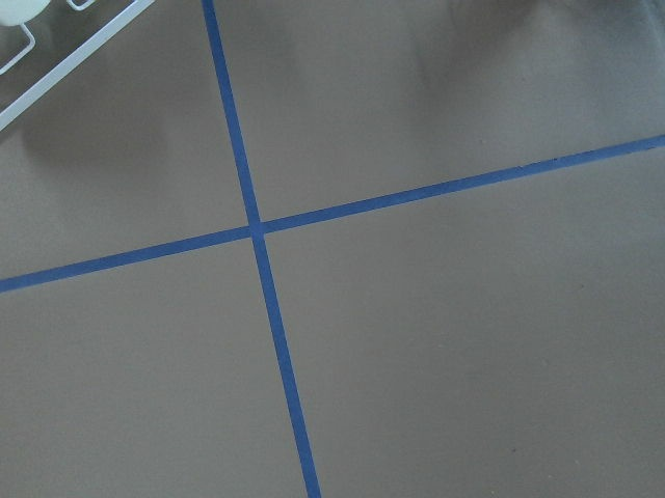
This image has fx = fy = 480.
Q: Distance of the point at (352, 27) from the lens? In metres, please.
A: 0.423 m, roughly.
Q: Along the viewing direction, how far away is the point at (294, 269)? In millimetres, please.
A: It's 391 mm away.
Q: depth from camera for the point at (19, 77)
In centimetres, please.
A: Somewhere near 39.8 cm.
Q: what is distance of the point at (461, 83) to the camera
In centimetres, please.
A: Maybe 42.1 cm.
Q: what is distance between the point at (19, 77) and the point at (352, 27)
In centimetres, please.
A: Just about 28.3 cm.
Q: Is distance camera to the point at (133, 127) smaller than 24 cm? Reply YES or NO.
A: NO
